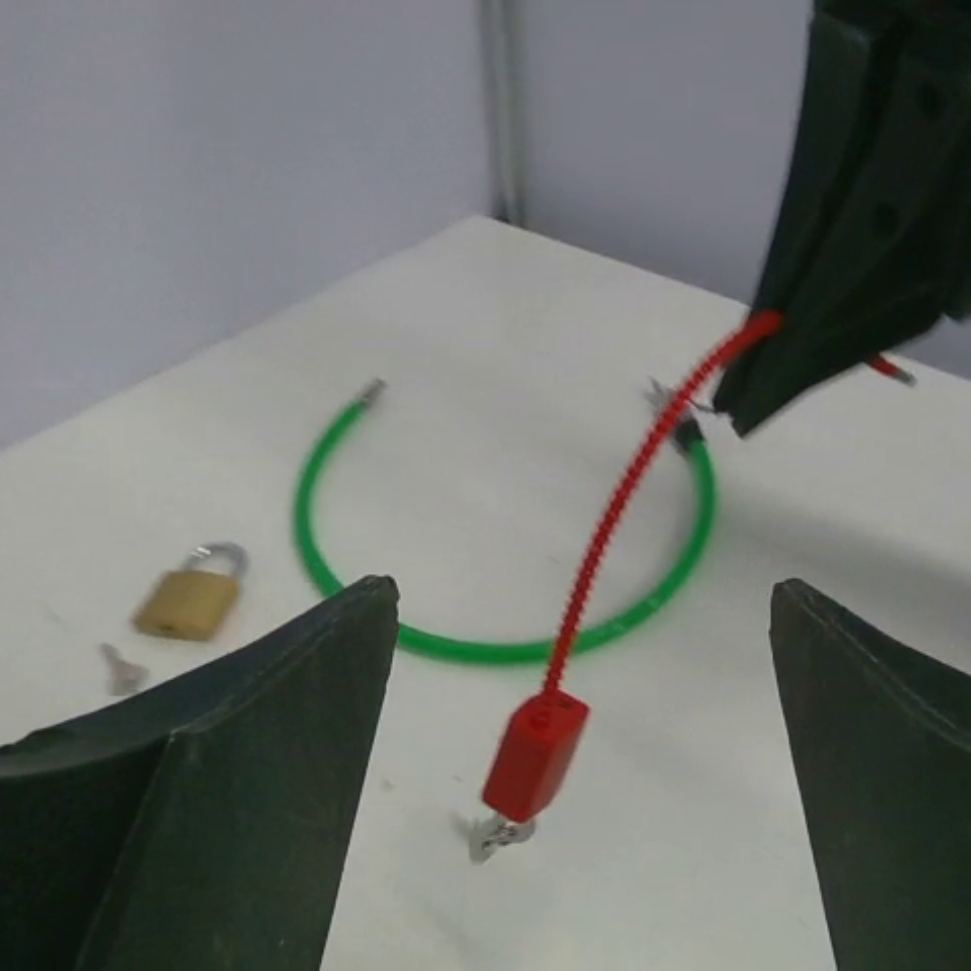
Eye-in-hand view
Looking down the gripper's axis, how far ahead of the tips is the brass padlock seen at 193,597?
About 17.0 cm.

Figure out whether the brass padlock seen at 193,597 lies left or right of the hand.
Left.

